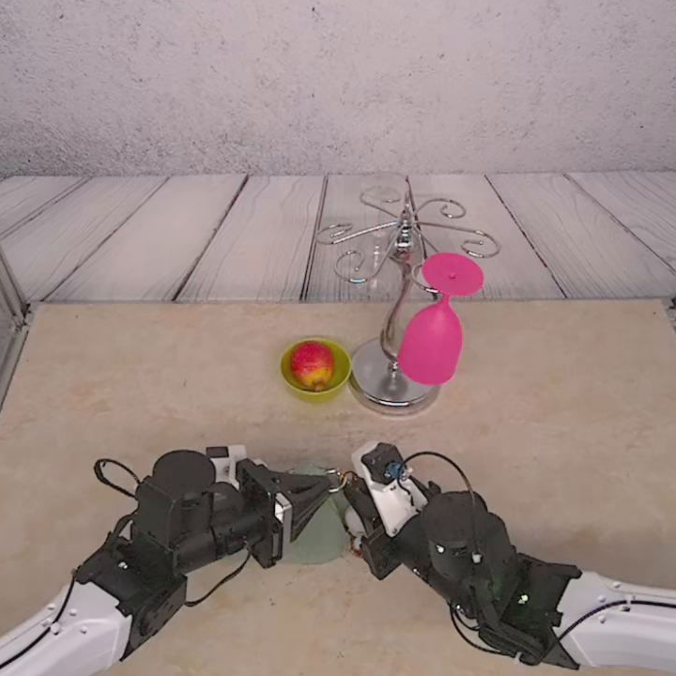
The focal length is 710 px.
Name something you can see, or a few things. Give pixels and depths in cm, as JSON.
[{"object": "pink plastic wine glass", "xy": [432, 338], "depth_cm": 91.1}, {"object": "silver metal glass rack", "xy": [403, 224], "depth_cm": 90.6}]
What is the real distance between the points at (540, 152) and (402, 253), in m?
0.303
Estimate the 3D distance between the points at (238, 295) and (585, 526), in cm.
67.7
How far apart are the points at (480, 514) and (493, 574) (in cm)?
5.0
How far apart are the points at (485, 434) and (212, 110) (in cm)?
61.7
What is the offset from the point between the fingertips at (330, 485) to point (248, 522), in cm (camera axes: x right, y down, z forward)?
-8.2, 2.1, -8.1
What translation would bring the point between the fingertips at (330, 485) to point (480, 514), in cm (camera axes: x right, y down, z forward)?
12.6, -0.5, -16.6
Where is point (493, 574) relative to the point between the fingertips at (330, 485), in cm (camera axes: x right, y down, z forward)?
13.6, 4.4, -17.3
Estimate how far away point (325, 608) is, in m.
0.892
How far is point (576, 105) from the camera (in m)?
0.996
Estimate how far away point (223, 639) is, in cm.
87.1
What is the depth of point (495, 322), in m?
1.222
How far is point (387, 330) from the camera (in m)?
1.035
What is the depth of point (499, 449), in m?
1.049
